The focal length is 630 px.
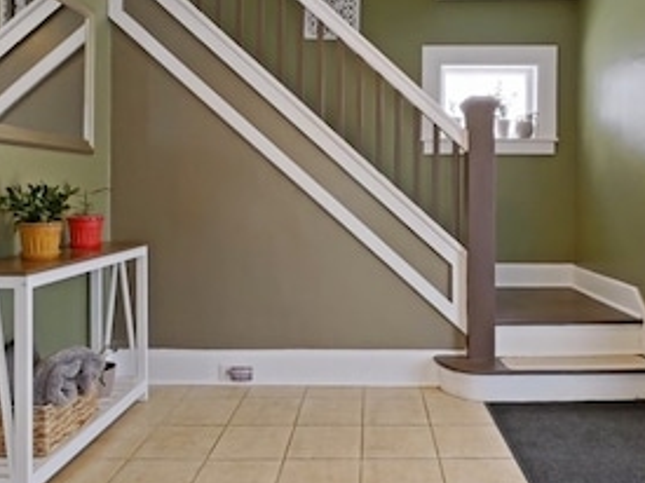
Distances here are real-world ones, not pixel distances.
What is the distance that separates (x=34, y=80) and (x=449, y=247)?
6.83 feet

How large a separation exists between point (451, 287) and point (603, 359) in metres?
0.85

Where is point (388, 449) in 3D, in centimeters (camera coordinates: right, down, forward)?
(28, 82, 255)

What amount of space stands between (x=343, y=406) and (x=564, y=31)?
306cm

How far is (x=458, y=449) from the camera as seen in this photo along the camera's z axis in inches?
99.8

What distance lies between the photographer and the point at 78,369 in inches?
99.6

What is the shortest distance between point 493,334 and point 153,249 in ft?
6.03

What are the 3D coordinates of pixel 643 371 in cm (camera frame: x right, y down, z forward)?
(158, 63, 299)

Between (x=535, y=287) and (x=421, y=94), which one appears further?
(x=535, y=287)

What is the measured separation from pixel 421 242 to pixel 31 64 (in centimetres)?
199

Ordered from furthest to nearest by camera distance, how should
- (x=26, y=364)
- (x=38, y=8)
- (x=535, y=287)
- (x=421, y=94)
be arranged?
1. (x=535, y=287)
2. (x=421, y=94)
3. (x=38, y=8)
4. (x=26, y=364)

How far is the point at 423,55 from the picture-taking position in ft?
14.3

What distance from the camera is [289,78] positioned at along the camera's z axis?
3.79m

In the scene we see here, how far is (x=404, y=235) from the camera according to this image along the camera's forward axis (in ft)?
10.8

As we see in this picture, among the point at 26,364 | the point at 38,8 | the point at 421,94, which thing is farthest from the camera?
the point at 421,94

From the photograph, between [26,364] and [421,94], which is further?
[421,94]

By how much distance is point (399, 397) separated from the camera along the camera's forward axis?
316cm

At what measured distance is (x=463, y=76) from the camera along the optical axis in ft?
14.5

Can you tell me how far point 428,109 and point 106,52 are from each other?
1731 mm

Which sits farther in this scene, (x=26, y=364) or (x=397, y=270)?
(x=397, y=270)

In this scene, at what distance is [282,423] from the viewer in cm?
287

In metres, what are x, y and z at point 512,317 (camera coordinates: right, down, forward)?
(1.05, 0.41, 3.39)

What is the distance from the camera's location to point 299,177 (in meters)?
3.30
